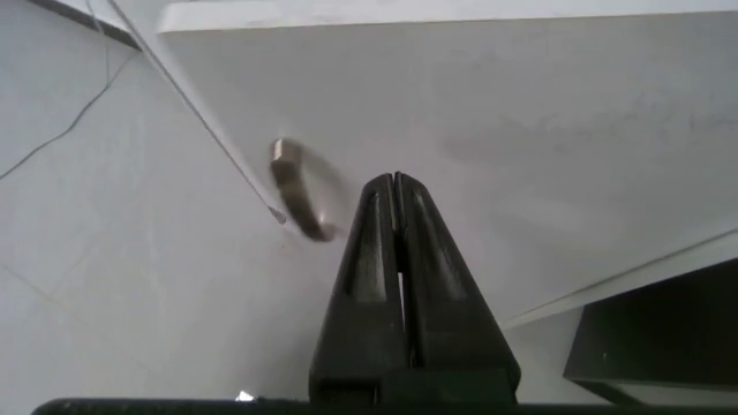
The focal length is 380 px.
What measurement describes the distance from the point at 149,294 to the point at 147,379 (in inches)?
8.23

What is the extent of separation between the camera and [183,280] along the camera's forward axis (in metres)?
0.989

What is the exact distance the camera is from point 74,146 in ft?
3.910

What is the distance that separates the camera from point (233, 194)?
1065mm

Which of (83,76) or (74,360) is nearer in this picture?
(74,360)

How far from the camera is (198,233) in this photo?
40.48 inches

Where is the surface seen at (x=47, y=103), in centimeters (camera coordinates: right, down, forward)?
(-109.7, -33.8, 128.3)

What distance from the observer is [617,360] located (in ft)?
2.132

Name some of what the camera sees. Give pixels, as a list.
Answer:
- metal handle (299, 198)

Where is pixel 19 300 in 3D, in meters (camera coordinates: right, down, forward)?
(-0.949, 0.269, 1.016)

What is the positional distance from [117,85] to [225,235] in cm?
71.9

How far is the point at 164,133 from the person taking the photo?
3.846 feet

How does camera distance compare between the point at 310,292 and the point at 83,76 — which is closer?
the point at 310,292

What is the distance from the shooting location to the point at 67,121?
1.239 m

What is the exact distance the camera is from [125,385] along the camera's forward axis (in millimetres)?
914

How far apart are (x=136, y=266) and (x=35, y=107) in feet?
2.488

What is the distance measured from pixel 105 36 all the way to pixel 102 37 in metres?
0.038
